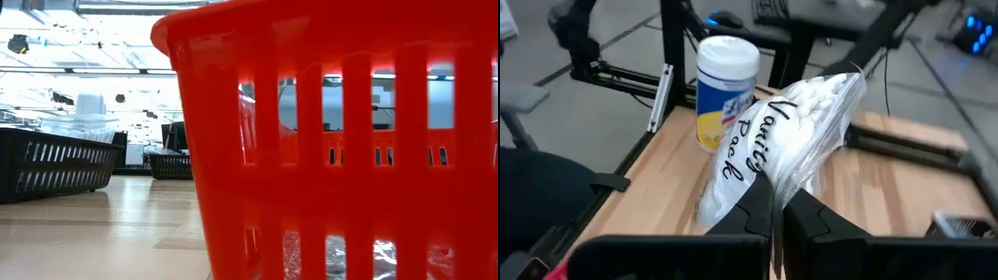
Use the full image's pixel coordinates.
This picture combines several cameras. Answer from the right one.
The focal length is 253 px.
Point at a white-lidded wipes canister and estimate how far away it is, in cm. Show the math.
Location: (724, 89)
Edges: (696, 93), (752, 94)
Apparent span = sqrt((752 - 696)^2 + (94 - 93)^2) = 56 px
Physical span ≈ 9.9 cm
Distance = focal length * physical span / apparent span = 253 * 9.9 / 56 = 44.7 cm
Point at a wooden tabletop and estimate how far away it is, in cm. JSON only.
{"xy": [874, 183], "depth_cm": 53.1}
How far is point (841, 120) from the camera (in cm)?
10.7
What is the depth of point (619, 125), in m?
1.69
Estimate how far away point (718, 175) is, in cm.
12.4
